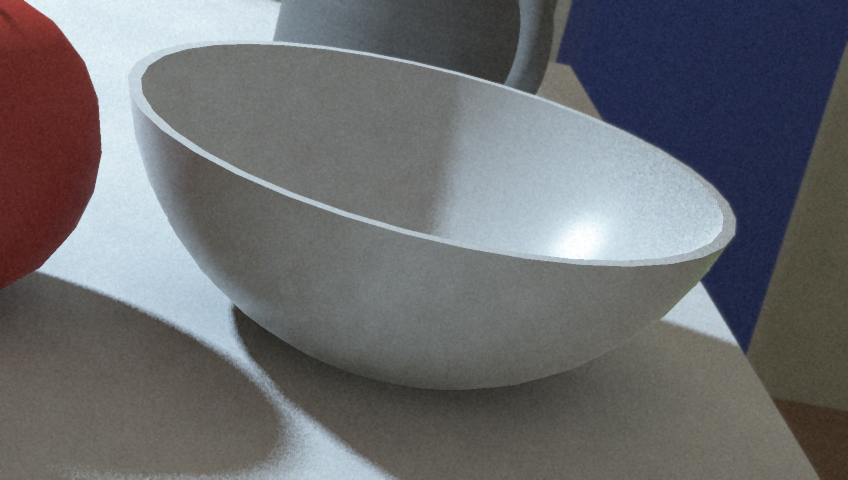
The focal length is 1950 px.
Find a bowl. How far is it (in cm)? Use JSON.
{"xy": [425, 182], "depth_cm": 50.9}
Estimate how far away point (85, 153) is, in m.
0.40
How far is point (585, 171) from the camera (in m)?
0.50
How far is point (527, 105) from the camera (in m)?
0.51
